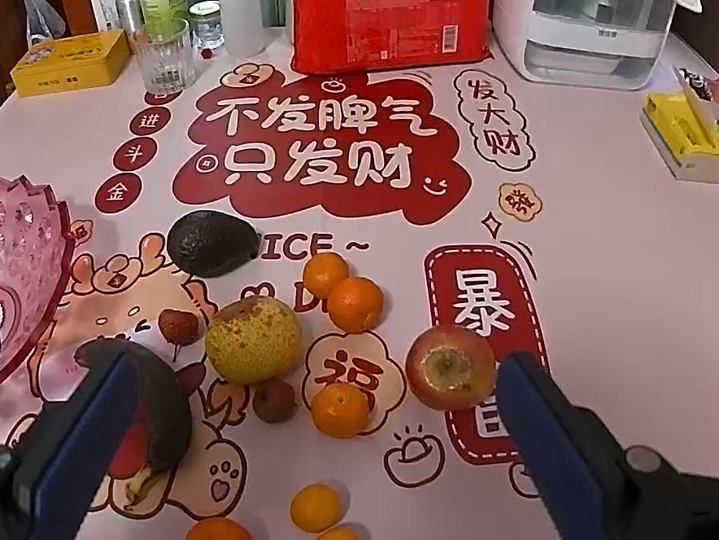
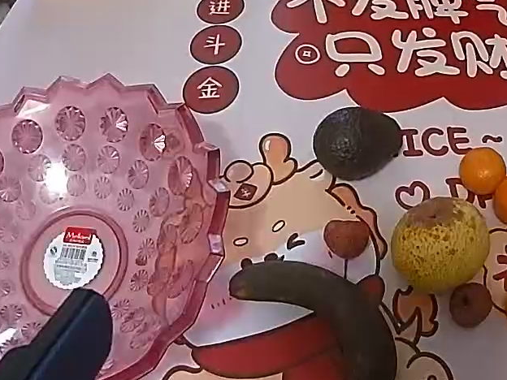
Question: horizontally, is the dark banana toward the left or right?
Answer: right

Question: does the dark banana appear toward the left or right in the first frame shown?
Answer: left

